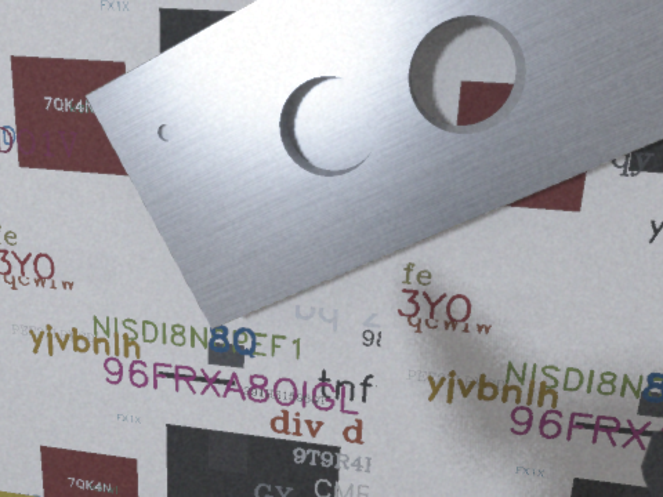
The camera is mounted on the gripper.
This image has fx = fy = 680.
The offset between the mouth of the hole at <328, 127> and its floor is 1.6 cm.
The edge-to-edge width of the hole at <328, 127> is 4.0 cm.
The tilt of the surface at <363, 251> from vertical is 90 deg.
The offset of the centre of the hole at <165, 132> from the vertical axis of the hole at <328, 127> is 6.8 cm.
